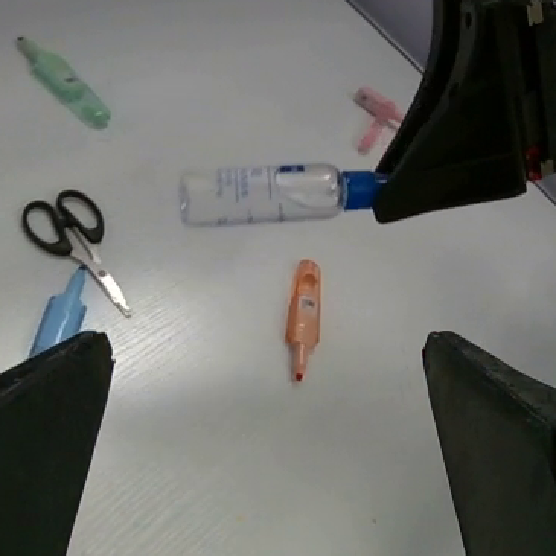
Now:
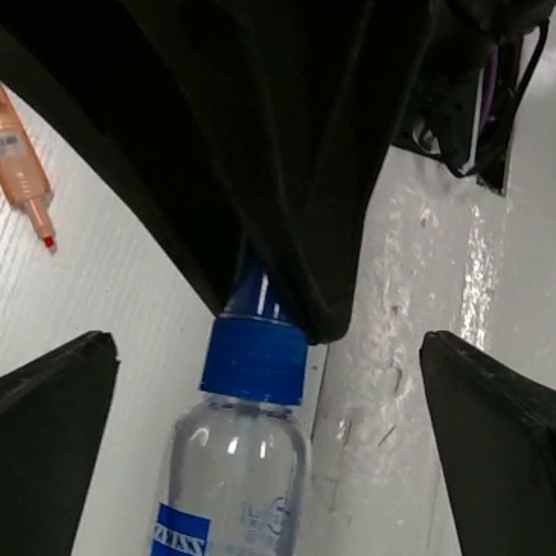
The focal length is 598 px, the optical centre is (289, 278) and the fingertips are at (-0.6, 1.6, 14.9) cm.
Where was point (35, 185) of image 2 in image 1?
[310, 337]
